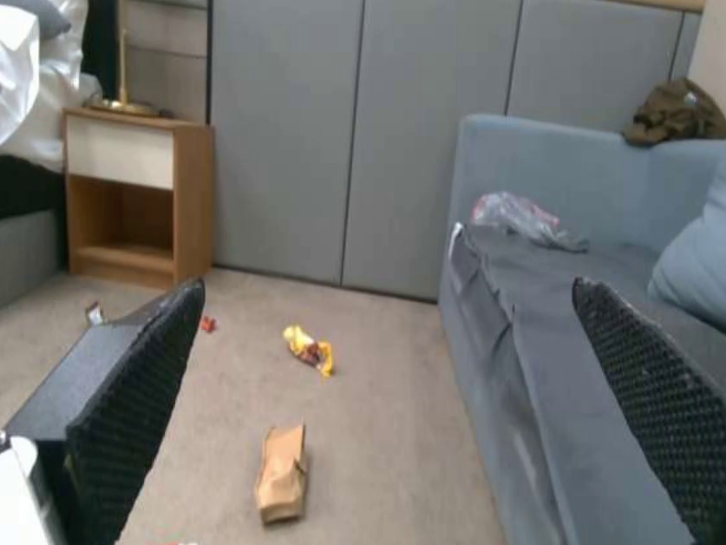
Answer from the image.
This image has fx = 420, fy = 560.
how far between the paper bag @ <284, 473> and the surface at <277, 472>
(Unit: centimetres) 1.1 cm.
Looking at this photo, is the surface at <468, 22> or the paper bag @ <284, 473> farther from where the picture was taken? The surface at <468, 22>.
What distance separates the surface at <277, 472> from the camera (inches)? 28.7 in.
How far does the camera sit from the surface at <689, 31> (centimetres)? 153.6 cm.
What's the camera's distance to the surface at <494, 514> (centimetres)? 78.5 cm.
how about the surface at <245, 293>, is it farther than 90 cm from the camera Yes.
